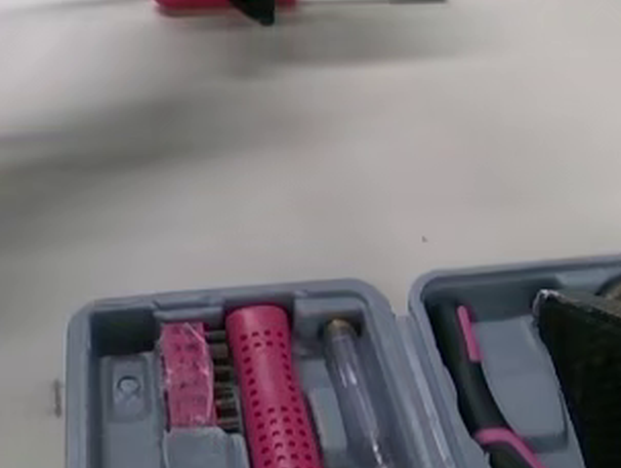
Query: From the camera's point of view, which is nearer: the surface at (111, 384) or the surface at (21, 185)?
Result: The surface at (111, 384)
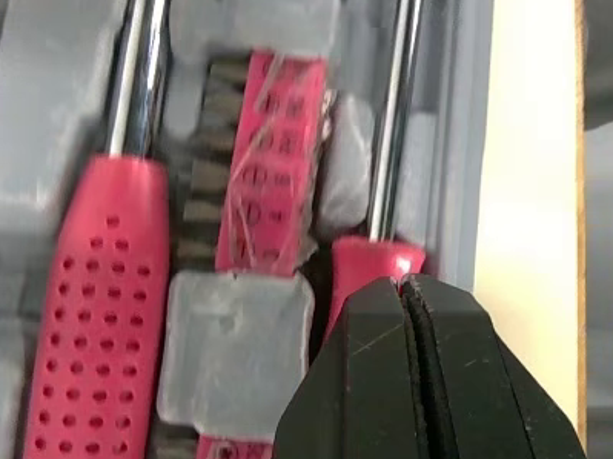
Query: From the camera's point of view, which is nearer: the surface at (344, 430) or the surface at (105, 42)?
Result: The surface at (344, 430)
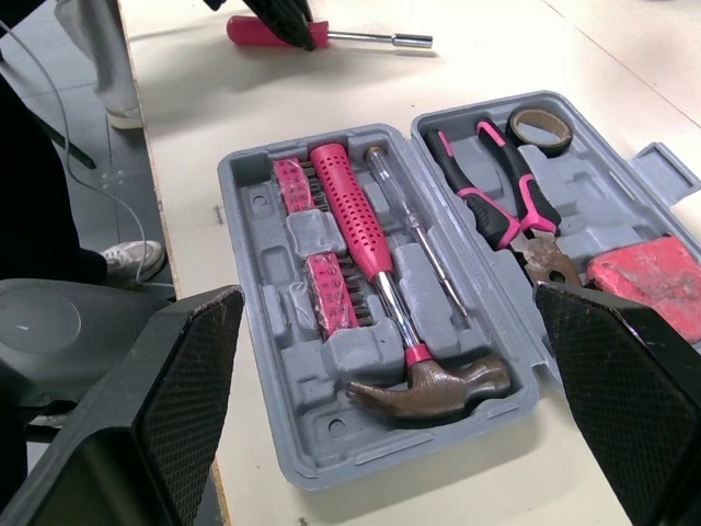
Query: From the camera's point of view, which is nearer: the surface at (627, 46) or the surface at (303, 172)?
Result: The surface at (303, 172)
